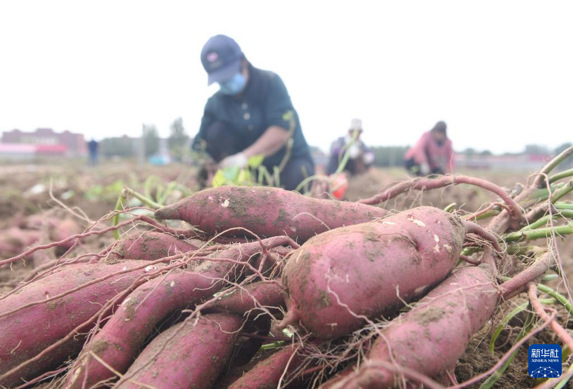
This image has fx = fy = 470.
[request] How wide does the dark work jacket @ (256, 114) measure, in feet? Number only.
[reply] 1.5
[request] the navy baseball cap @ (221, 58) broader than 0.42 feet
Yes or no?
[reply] yes
